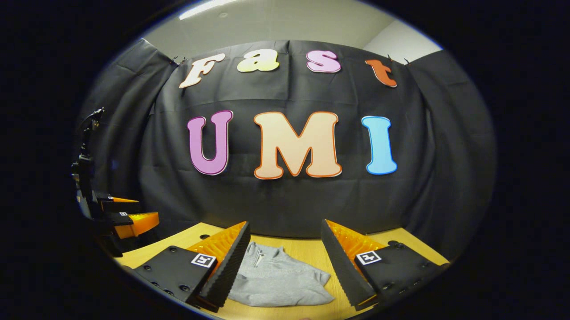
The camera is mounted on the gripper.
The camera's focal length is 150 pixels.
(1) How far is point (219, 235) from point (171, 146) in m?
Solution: Around 0.704 m
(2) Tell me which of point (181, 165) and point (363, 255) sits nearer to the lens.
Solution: Point (363, 255)
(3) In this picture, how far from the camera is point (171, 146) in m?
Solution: Around 0.544 m
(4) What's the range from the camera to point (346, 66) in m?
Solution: Around 0.617 m
